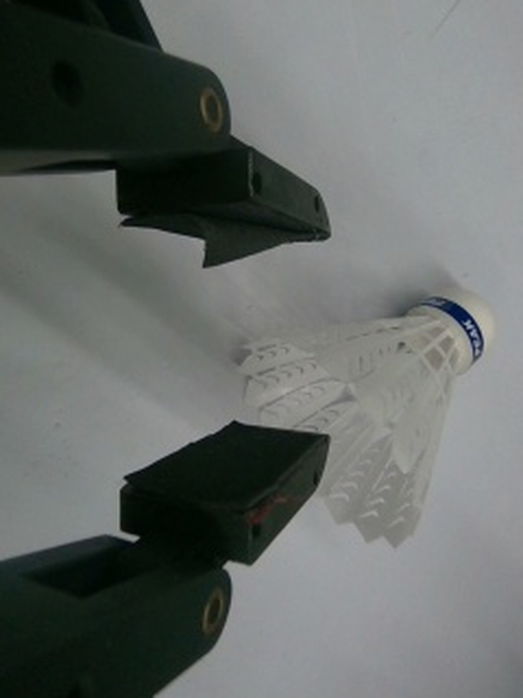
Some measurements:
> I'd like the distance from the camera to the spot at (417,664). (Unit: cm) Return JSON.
{"estimate_cm": 19.3}
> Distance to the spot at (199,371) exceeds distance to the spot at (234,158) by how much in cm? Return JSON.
{"estimate_cm": 7.4}
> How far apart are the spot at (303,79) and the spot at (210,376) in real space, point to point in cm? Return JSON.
{"estimate_cm": 9.7}
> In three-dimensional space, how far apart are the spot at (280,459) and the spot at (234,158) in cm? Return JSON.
{"estimate_cm": 5.8}
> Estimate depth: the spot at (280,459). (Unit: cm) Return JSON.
{"estimate_cm": 9.6}
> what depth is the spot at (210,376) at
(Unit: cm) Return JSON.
{"estimate_cm": 15.0}
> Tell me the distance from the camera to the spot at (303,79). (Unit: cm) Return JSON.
{"estimate_cm": 14.1}
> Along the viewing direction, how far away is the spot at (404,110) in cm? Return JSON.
{"estimate_cm": 15.2}
